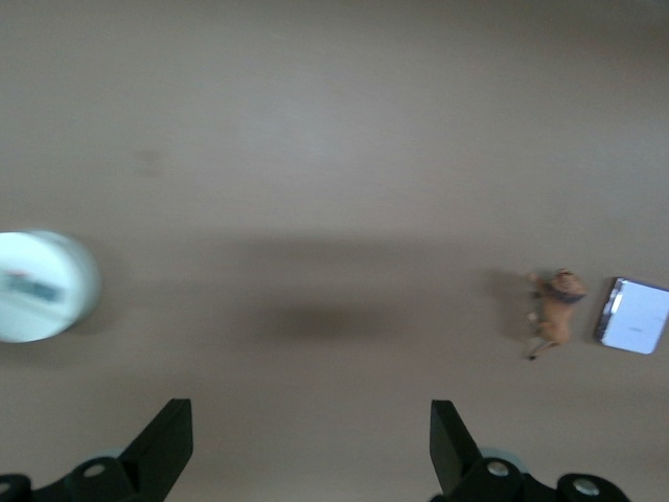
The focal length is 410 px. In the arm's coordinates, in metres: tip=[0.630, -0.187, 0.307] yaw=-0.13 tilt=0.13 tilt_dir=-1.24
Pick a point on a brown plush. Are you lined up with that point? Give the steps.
Brown plush: at (558, 293)
Where the gripper would land: (312, 254)
Offset right in the image: about 0.264 m
Offset up in the image: about -0.039 m
Image right, in the arm's axes = (cos(yaw), sin(yaw)) = (cos(-0.13), sin(-0.13)) = (0.992, -0.130)
Image up, in the arm's axes = (-sin(yaw), cos(yaw)) = (0.130, 0.992)
Move = offset right * image right + offset up * image up = 0.264 * (0.992, -0.130) + (-0.039) * (0.130, 0.992) = (0.257, -0.073) m
Target = tip + move = (0.630, -0.187) + (0.257, -0.073) = (0.887, -0.260) m
Length of the move = sqrt(0.257^2 + (-0.073)^2) = 0.267 m
Lined up (within 0.02 m)? 0.267 >= 0.02, so no
